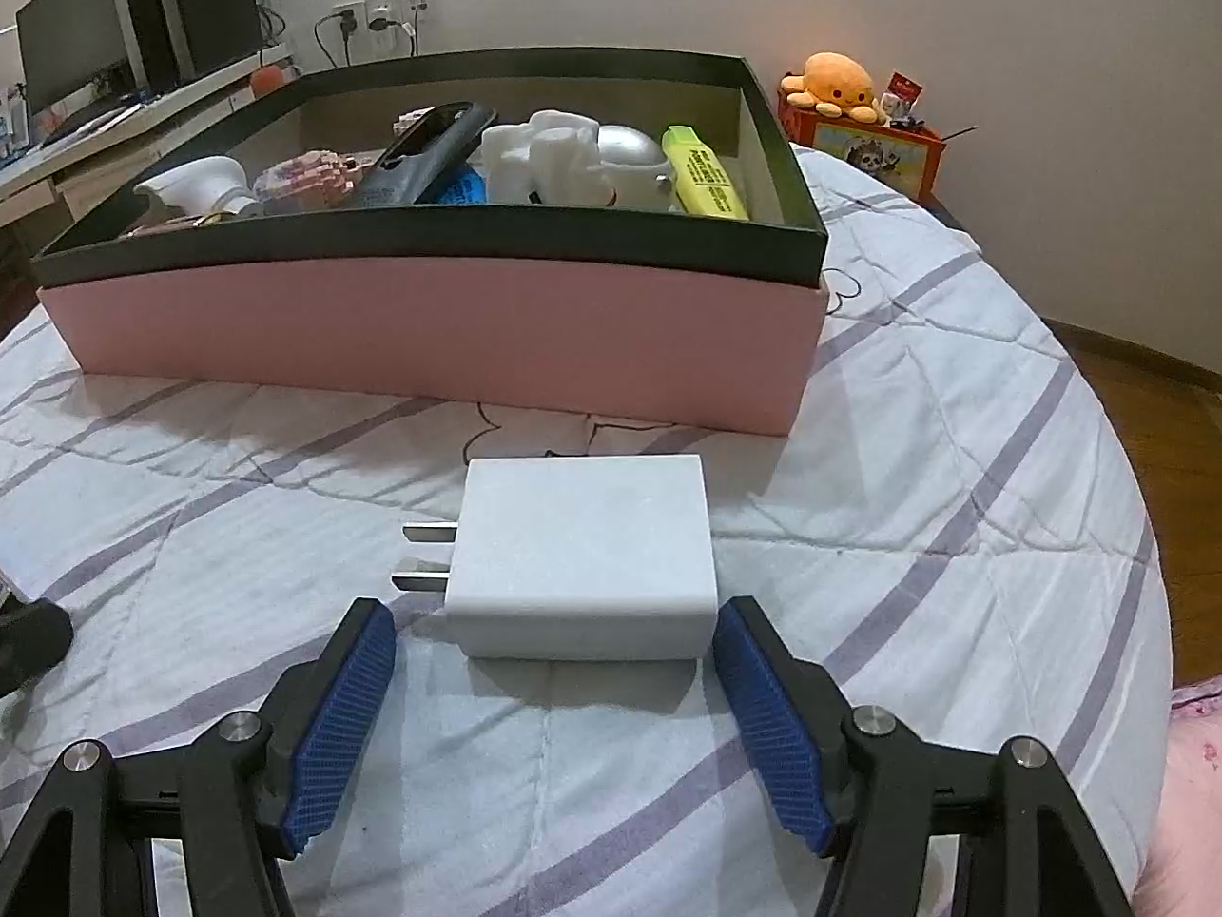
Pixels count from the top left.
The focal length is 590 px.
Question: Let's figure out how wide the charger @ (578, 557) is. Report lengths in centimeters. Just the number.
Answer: 4.8

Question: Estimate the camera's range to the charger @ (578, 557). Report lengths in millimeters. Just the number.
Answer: 105

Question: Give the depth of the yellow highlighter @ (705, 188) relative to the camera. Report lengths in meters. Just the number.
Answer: 0.220

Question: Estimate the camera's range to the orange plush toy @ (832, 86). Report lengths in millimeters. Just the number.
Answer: 831

